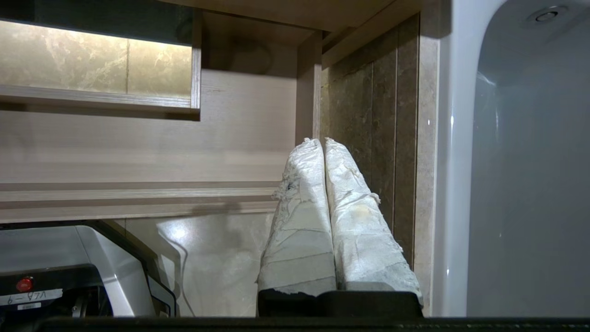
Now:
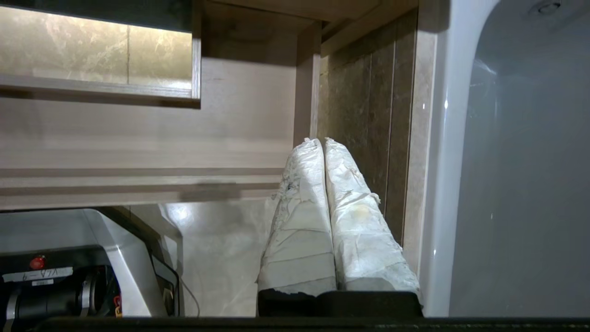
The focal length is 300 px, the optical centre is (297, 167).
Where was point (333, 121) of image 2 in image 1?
[335, 133]
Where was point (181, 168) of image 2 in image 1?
[180, 182]
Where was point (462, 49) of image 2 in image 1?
[466, 54]
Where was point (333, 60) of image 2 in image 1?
[333, 72]
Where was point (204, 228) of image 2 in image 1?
[203, 246]
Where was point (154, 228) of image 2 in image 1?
[150, 247]
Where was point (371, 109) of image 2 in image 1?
[374, 117]
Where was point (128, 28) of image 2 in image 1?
[128, 44]
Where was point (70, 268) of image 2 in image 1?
[59, 290]
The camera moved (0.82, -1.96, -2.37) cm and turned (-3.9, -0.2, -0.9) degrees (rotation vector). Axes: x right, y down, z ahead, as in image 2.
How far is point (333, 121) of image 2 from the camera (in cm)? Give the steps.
In image 1: (335, 133)
Lens distortion: small
Without the rotation = (335, 133) rotated by (3.9, 0.2, 0.9) degrees = (337, 113)
Shift in y = 113 - 121 = -8 px, too small to triangulate
Estimated depth ≈ 85.4 cm
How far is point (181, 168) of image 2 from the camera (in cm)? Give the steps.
In image 1: (180, 182)
Lens distortion: small
Without the rotation = (180, 182) rotated by (3.9, 0.2, 0.9) degrees = (181, 160)
Shift in y = 160 - 168 = -8 px, too small to triangulate
Estimated depth ≈ 72.3 cm
